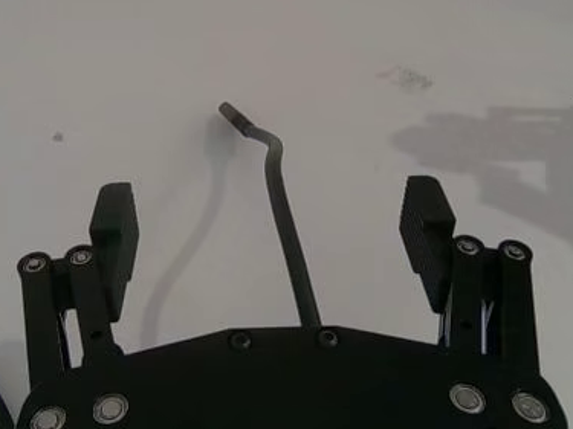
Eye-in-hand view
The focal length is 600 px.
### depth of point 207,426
10.1 cm

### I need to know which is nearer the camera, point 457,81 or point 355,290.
point 355,290

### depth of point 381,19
37.6 cm

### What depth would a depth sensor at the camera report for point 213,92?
33.4 cm

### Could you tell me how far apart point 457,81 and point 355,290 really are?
14.9 cm

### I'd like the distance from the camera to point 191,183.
29.2 cm

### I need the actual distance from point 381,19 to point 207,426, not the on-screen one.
32.6 cm

